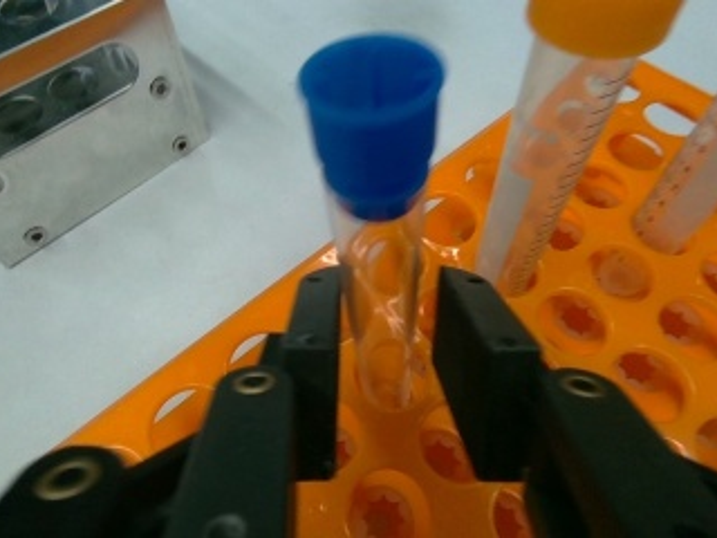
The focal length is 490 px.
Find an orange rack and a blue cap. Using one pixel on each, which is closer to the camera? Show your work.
Orange rack: pixel (688, 323), depth ~ 13.1 cm
Blue cap: pixel (370, 77), depth ~ 5.2 cm
Depths: 5.2 < 13.1
Closer to the camera: blue cap
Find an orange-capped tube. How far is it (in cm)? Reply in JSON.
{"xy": [599, 28], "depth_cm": 6.7}
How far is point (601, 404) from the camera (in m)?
0.062
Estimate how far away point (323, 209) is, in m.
0.207
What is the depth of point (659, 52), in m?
0.257
